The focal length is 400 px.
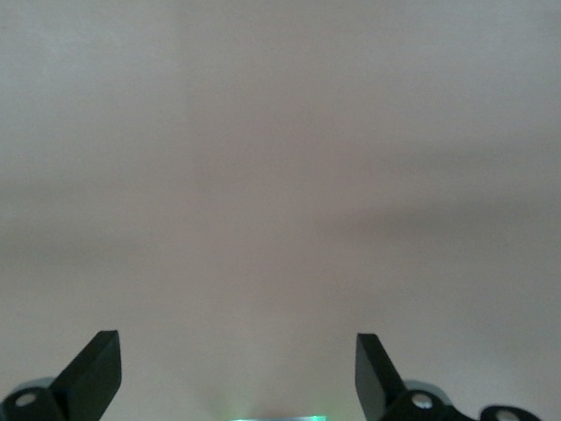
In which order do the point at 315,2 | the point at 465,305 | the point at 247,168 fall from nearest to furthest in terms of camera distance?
the point at 315,2 → the point at 247,168 → the point at 465,305

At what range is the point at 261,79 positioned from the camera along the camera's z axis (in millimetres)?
521

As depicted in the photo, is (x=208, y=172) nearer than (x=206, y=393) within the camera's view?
Yes

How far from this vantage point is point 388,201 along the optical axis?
22.91 inches

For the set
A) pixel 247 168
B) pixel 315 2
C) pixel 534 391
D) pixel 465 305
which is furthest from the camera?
pixel 534 391

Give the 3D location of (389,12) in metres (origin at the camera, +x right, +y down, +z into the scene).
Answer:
(0.139, -0.252, 0.501)

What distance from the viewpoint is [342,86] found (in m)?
0.53

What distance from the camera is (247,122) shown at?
53.8 centimetres

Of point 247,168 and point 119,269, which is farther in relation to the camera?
point 119,269

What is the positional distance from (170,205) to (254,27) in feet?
0.88

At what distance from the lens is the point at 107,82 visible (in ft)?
1.69

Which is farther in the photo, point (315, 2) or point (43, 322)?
point (43, 322)

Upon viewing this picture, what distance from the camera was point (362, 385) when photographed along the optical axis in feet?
0.47

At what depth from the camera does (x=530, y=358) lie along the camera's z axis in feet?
2.22

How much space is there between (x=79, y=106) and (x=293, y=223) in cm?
33.7

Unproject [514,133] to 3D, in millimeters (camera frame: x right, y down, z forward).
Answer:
(325, -107, 557)

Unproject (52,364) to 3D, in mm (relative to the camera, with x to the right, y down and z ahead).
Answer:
(-376, 254, 652)

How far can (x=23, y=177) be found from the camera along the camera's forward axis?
0.55 m

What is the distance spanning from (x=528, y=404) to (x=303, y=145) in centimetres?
60.1

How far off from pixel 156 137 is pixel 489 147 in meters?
0.46

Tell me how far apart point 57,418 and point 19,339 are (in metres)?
0.67

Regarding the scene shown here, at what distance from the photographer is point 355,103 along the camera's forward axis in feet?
1.76

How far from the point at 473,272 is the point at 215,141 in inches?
17.18
